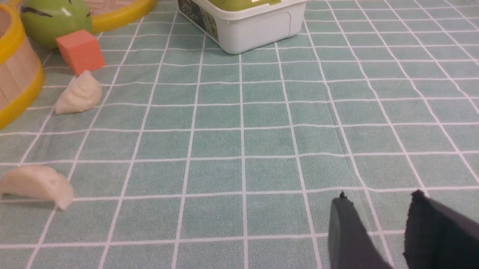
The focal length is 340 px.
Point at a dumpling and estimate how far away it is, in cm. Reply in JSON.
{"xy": [80, 97], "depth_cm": 34.4}
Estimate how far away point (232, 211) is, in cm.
25.9
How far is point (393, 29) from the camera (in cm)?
48.6
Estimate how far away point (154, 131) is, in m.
0.327
